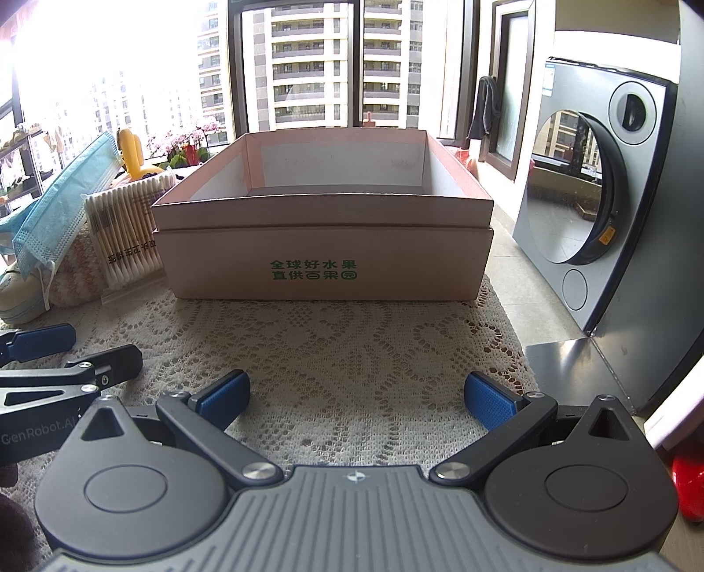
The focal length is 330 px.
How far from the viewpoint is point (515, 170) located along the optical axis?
1.324m

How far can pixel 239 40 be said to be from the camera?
1.339 metres

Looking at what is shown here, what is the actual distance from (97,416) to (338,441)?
9.6 centimetres

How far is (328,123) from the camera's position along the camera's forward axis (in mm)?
1766

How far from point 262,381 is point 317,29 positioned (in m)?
1.954

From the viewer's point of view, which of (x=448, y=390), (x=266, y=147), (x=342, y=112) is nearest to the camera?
(x=448, y=390)

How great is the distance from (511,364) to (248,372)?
138 millimetres

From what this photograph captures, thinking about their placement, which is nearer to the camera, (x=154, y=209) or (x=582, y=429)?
(x=582, y=429)

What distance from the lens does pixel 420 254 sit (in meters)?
0.178

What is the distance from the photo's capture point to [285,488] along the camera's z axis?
0.179 feet

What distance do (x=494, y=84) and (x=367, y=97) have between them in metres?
0.734

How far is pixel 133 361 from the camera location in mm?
147

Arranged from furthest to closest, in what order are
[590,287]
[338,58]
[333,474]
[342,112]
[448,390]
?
[342,112]
[338,58]
[590,287]
[448,390]
[333,474]

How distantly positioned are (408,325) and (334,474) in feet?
0.430

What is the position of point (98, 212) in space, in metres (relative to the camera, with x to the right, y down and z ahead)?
(-0.186, -0.061, 0.178)

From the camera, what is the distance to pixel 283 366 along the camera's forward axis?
6.37 inches

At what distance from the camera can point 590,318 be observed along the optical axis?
0.832 meters

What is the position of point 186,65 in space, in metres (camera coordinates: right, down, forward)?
(-1.017, -1.390, 1.422)

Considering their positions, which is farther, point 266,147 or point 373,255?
point 266,147

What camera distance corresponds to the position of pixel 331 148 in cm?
31.9

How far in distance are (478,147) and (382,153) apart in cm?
165.4

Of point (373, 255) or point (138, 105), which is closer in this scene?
point (373, 255)

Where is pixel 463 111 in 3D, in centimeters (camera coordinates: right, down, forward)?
(65.3, -111.0, 168.1)
